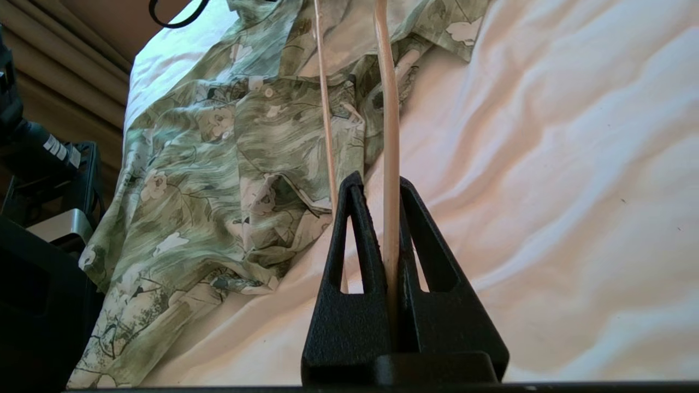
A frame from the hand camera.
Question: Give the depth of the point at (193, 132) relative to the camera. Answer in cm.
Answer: It's roughly 51.4 cm from the lens.

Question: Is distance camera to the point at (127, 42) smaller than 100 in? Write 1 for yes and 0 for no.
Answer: 1

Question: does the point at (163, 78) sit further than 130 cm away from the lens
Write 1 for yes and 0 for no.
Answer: 0

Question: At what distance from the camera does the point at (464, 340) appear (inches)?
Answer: It's roughly 2.8 in from the lens.

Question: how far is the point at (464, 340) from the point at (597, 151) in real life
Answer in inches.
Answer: The distance is about 8.8 in.

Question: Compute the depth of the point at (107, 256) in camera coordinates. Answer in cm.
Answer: I'd say 41.3 cm.

